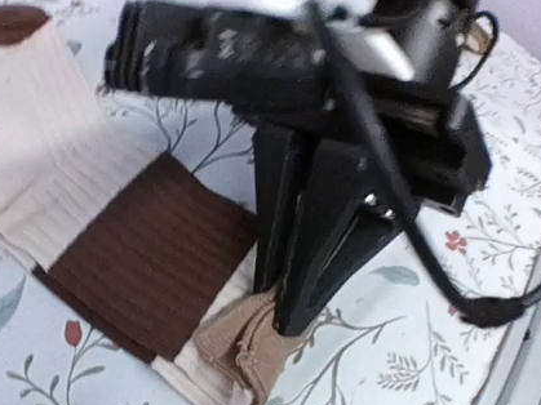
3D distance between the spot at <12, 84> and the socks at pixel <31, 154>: 60 millimeters
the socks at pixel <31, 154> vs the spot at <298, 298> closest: the spot at <298, 298>
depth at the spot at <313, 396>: 172 millimeters
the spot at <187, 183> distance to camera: 215 millimeters
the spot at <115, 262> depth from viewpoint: 180 millimeters
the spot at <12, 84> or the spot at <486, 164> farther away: the spot at <12, 84>
